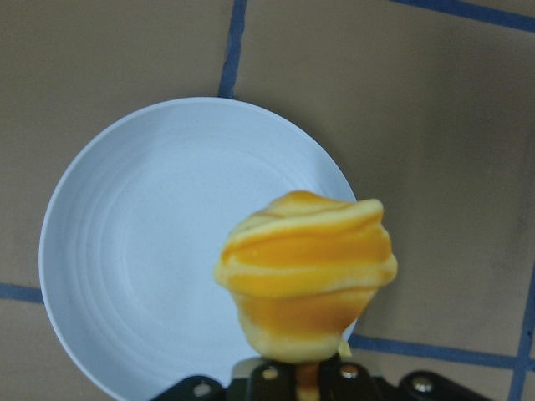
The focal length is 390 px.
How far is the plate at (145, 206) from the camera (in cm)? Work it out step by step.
Actual size ≈ 19.5 cm
Opposite edges: (89, 377), (258, 107)
Size in the image = √((258 - 89)² + (377 - 107)²) = 319 px
Distance from the camera = focal length · actual size / size in the image = 390 · 19.5 / 319 = 23.8 cm
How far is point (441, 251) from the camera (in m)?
0.274
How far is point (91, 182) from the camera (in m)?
0.248
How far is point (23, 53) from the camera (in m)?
0.246
